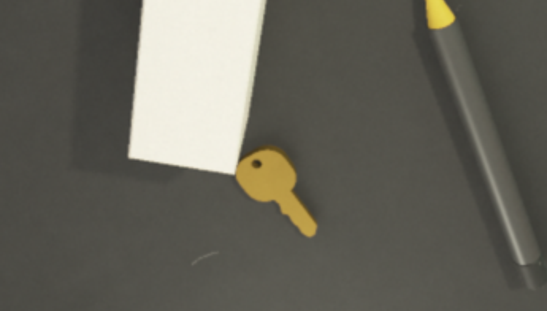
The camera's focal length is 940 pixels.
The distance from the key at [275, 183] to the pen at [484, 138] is 79 millimeters.
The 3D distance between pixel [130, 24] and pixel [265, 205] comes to 86 millimeters.
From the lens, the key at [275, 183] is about 351 millimeters away.
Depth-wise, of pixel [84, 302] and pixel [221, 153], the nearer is pixel [221, 153].
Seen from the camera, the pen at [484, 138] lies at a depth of 326 millimeters.
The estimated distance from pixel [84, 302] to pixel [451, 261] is 148 millimeters.
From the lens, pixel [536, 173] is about 344 millimeters away.
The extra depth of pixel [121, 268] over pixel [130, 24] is 55 millimeters.
